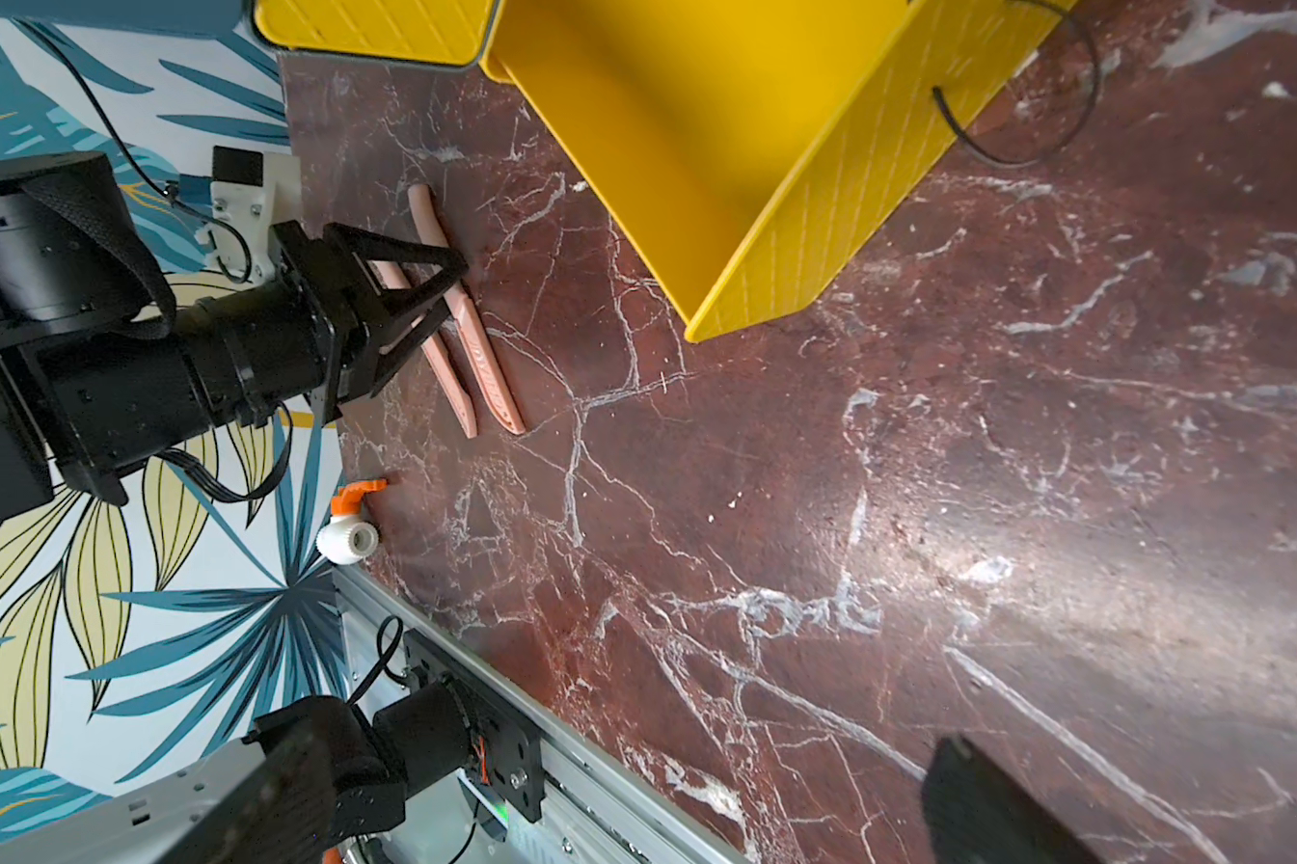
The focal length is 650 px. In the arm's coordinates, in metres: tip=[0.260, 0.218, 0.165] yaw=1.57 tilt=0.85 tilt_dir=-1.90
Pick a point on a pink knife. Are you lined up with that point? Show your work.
Pink knife: at (472, 334)
Spot straight below the gripper: (1002, 500)
Gap right in the picture ≈ -0.296 m
Gap up in the picture ≈ 0.020 m
Picture right, in the arm's axes = (cos(yaw), sin(yaw)) = (cos(1.57), sin(1.57)) = (0.001, 1.000)
Picture up, in the arm's axes = (-sin(yaw), cos(yaw)) = (-1.000, 0.001)
Move = gap right * picture right + gap up * picture up = -0.296 * (0.001, 1.000) + 0.020 * (-1.000, 0.001) = (-0.020, -0.296) m
New position = tip + move = (0.260, 0.218) + (-0.020, -0.296) = (0.240, -0.078) m
Distance to move = sqrt((-0.020)^2 + (-0.296)^2) = 0.297 m
Lined up (within 0.02 m)? 0.297 >= 0.02, so no
